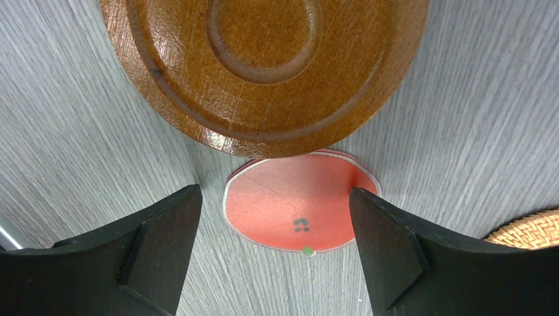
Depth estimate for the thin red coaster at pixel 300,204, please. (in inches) 6.3 inches
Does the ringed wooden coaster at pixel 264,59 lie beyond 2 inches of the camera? yes
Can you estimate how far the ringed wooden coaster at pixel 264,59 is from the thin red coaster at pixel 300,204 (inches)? 3.3 inches
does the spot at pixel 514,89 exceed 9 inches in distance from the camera no
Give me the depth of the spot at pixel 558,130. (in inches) 5.3 inches
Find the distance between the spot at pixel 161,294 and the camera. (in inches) 4.0 inches
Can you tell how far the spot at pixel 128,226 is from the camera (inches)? 3.5 inches
